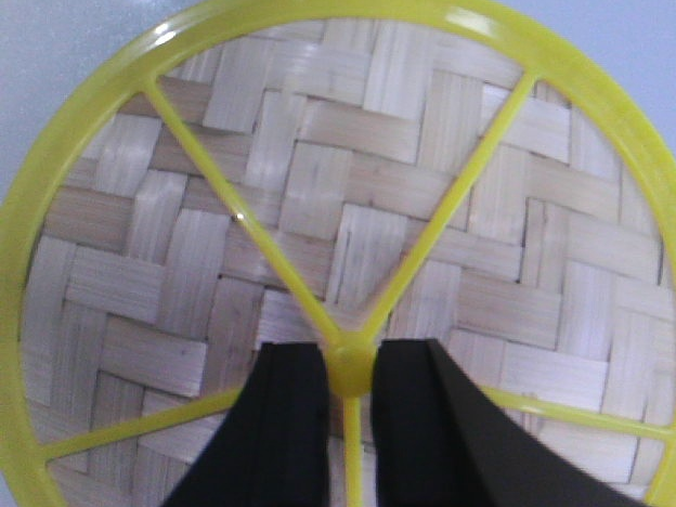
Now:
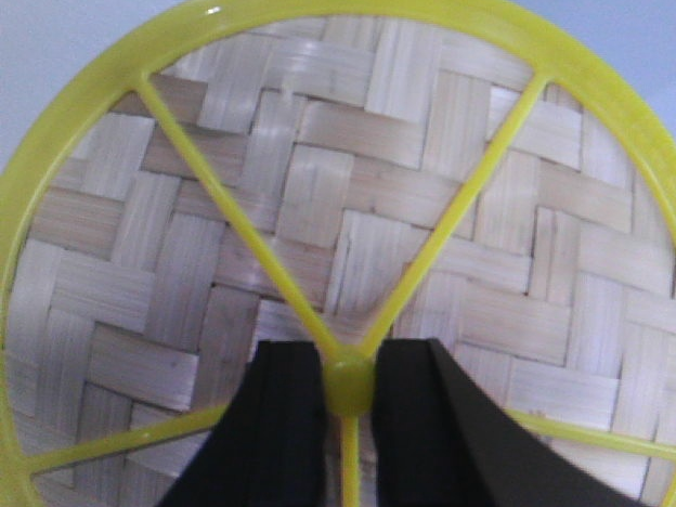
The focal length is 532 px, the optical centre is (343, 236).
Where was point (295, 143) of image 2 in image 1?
moved
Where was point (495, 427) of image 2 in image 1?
on the gripper
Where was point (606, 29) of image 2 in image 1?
out of view
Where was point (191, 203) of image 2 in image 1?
moved
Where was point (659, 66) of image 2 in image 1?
out of view
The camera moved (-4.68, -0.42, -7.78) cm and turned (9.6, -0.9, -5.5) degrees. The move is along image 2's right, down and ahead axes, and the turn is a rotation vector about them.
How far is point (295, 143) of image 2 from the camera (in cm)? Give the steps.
Same point in image 1: it moved, so can't triangulate
Depth ≈ 14.1 cm
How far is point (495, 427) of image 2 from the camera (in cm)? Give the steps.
Same point in image 1: it moves with the camera, so can't triangulate
Depth ≈ 8.2 cm
